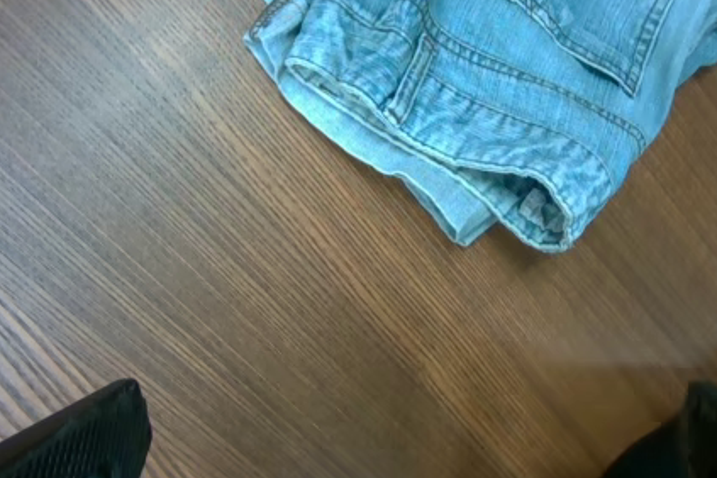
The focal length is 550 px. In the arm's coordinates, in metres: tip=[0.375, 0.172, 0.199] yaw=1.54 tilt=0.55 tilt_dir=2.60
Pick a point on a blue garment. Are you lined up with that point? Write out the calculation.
Blue garment: pixel (482, 36)
Spot straight below the gripper: (300, 281)
Gap right in the picture ~ 0.093 m
Gap up in the picture ~ 0.135 m
Picture right, in the arm's axes = (cos(yaw), sin(yaw)) = (cos(1.54), sin(1.54)) = (0.031, 1.000)
Picture up, in the arm's axes = (-sin(yaw), cos(yaw)) = (-1.000, 0.031)
Move = gap right * picture right + gap up * picture up = 0.093 * (0.031, 1.000) + 0.135 * (-1.000, 0.031) = (-0.132, 0.097) m
New position = tip + move = (0.375, 0.172) + (-0.132, 0.097) = (0.243, 0.269) m
Distance to move = sqrt((-0.132)**2 + 0.097**2) = 0.164 m
Lined up (within 0.02 m)? 0.164 >= 0.02, so no
